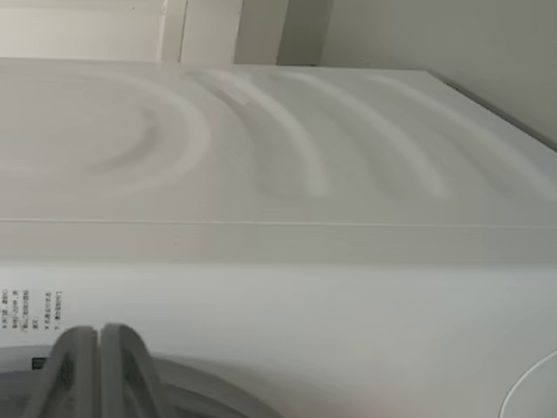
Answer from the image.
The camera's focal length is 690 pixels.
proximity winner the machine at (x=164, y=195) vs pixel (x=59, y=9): the machine at (x=164, y=195)
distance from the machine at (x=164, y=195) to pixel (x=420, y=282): 15.8 cm
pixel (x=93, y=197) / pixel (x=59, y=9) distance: 67.6 cm
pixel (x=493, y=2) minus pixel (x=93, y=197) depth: 30.3 cm
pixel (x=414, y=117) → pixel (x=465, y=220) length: 16.3 cm
